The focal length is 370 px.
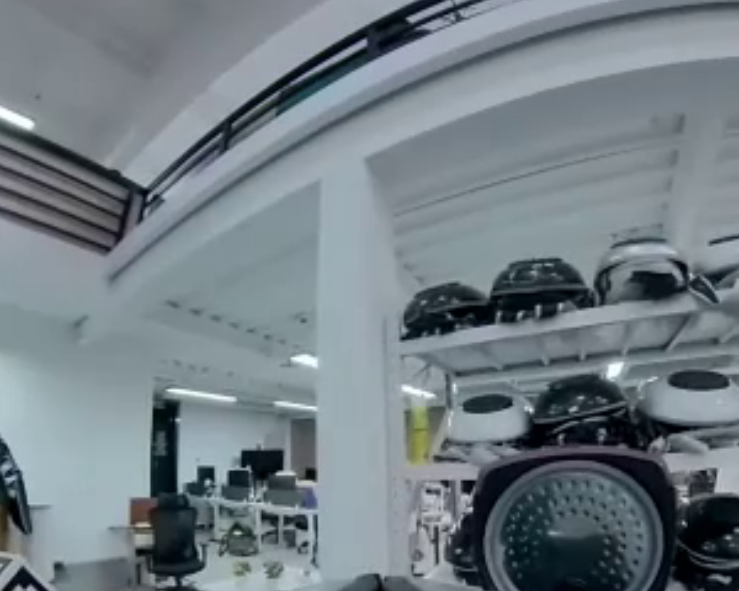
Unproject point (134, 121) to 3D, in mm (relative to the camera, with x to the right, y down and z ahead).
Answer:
(-2836, -2264, 4213)

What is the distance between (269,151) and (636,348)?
1.896 metres

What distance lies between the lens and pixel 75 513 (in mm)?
2818

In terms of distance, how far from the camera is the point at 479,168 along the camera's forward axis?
1962 mm

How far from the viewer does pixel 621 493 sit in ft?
1.176

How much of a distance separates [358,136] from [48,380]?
152.66 inches

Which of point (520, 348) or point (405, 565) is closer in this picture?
point (405, 565)

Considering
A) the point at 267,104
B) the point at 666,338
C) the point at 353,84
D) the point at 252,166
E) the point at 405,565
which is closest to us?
the point at 405,565

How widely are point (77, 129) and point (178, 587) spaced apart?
5596 millimetres

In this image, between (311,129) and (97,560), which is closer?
(311,129)

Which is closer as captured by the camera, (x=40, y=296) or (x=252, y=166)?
(x=252, y=166)

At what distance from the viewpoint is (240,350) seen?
4.186 meters

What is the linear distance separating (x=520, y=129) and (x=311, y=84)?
1.593 meters

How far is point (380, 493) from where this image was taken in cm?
108.9

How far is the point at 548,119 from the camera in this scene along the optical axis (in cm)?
133.8

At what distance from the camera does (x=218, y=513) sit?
217.35 inches

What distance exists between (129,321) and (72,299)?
0.568 meters

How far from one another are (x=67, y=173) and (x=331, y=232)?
115.44 inches

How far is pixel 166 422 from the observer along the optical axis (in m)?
5.638

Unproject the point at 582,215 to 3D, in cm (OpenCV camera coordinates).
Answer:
(134.3, -56.6, 224.6)

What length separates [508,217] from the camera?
2334mm

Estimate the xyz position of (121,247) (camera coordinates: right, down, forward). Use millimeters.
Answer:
(-1906, -454, 2682)

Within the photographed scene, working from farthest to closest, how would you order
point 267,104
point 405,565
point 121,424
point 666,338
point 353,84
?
point 121,424 > point 267,104 > point 353,84 > point 666,338 > point 405,565
